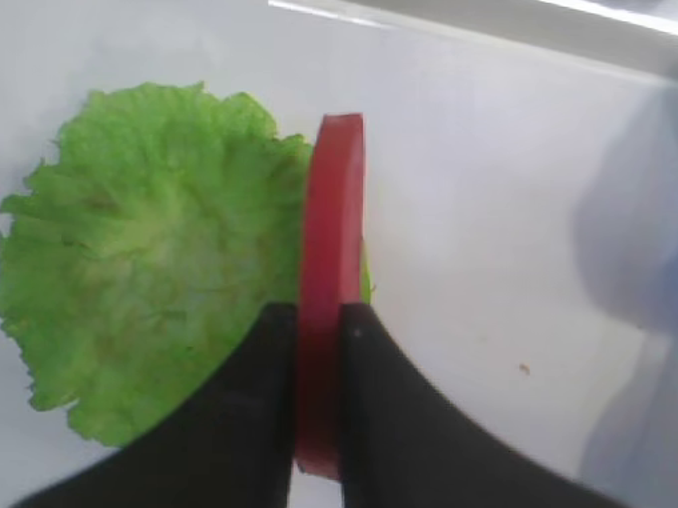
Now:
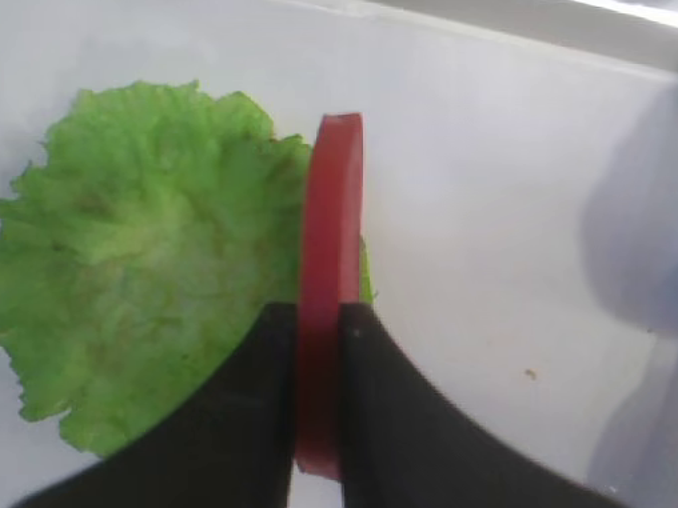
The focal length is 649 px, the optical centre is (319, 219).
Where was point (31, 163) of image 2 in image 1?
[43, 160]
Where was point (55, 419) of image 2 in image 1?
[63, 409]
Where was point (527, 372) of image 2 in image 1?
[521, 367]
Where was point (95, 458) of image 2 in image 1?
[100, 449]
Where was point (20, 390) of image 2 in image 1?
[30, 380]
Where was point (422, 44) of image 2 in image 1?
[419, 48]
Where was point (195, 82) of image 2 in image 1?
[201, 83]
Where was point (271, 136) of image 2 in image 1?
[274, 136]
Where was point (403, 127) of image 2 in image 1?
[401, 128]
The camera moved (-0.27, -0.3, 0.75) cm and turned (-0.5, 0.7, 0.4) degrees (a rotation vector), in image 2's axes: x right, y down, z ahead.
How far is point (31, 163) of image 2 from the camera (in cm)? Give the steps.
Match in image 1: (43, 160)
Lens distortion: small
Corrected for the turn = (43, 160) rotated by (0.5, -0.7, -0.4) degrees = (33, 156)
Shift in y = 156 - 163 = -7 px, too small to triangulate
Depth ≈ 22.6 cm
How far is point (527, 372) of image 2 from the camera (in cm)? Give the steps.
Match in image 1: (521, 367)
Lens distortion: small
Corrected for the turn = (521, 367) rotated by (0.5, -0.7, -0.4) degrees = (513, 359)
Shift in x = 513 - 527 = -14 px
Pixels from centre = 513 - 319 = 194 px
Depth = (focal length × move right - pixels from centre × move ahead) / shift = (649 × (-0.27) - 194 × 0.75) / (-14) = (-175.23 - 145.5) / (-14) = -320.73 / (-14) = 22.9 cm
